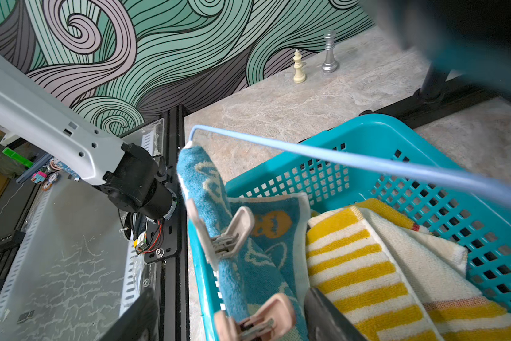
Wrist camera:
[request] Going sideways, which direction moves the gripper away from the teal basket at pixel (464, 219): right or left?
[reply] left
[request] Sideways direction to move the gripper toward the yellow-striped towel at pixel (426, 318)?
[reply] right
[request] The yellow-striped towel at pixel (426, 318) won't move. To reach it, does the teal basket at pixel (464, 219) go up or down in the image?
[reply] down
